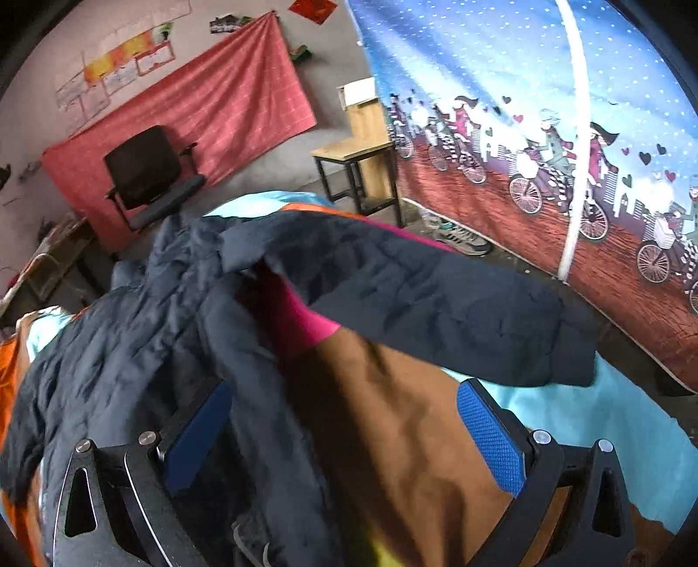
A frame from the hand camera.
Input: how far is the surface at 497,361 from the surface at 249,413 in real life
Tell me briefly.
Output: 7.7 inches
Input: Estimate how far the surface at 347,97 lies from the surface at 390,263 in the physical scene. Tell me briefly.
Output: Around 49.9 inches.
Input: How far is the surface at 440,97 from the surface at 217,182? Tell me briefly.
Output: Straight line: 62.4 inches.
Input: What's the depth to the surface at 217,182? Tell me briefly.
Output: About 63.4 inches from the camera.
